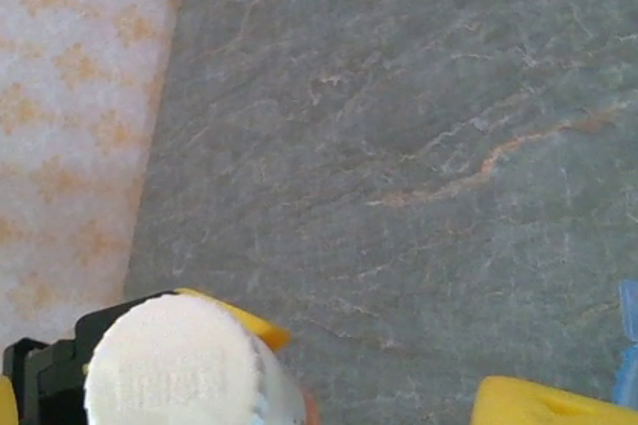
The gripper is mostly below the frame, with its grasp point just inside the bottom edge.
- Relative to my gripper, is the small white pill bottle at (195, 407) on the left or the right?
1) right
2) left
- 2)
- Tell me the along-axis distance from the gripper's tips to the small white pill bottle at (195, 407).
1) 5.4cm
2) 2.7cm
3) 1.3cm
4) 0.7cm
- 2)
